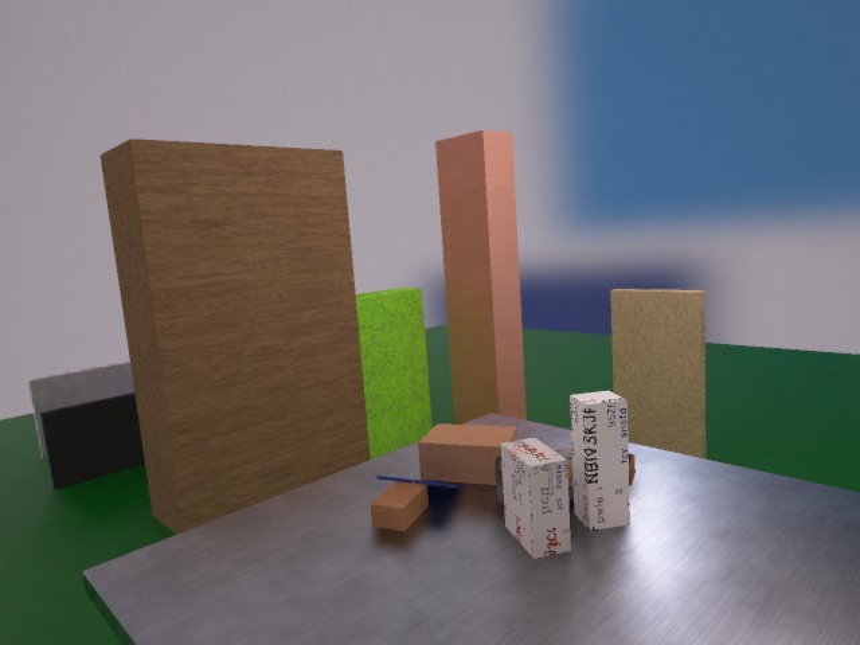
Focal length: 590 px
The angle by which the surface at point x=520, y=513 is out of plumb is 0°.
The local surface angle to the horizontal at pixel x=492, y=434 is 0°.
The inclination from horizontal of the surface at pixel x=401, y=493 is 0°.
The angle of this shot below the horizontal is 8°.
